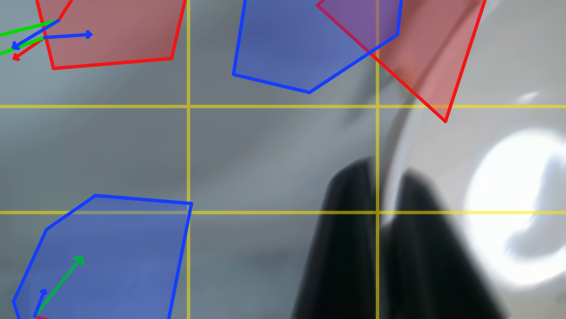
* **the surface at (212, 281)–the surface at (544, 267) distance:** 733mm
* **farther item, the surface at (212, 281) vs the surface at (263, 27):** The surface at (212, 281)
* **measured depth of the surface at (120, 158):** 351mm
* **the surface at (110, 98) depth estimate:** 274mm
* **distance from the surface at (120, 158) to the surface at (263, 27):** 166mm
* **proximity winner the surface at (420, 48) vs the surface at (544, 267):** The surface at (544, 267)
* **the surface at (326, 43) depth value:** 245mm
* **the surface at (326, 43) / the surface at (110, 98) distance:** 111mm
